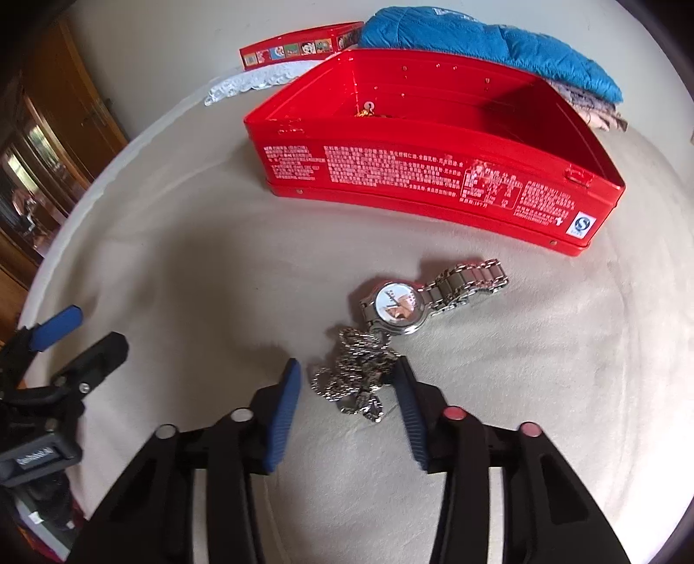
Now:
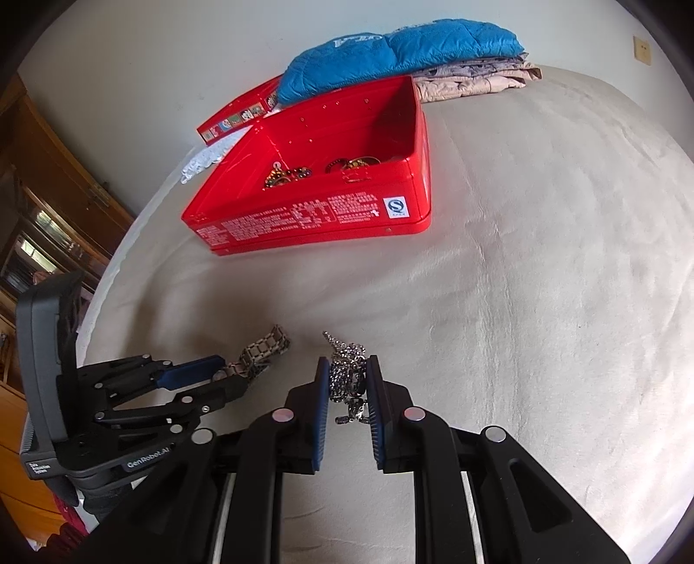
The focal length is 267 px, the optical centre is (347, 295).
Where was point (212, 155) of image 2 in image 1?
[254, 80]
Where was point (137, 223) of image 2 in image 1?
[137, 143]
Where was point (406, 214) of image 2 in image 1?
[582, 235]
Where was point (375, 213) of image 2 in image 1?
[559, 221]
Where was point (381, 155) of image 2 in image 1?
hidden
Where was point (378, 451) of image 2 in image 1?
on the gripper
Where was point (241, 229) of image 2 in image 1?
[354, 166]
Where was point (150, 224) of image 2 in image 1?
[154, 144]
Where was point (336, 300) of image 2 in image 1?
[505, 318]
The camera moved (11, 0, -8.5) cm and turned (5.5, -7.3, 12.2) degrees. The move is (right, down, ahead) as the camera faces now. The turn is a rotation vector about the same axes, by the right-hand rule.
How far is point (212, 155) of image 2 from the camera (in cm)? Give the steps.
Same point in image 1: (254, 80)
Lens distortion: too large to triangulate
Depth by eye ≈ 50.1 cm
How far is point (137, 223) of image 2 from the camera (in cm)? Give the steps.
Same point in image 1: (137, 143)
Lens distortion: too large to triangulate
Depth by eye ≈ 58.8 cm
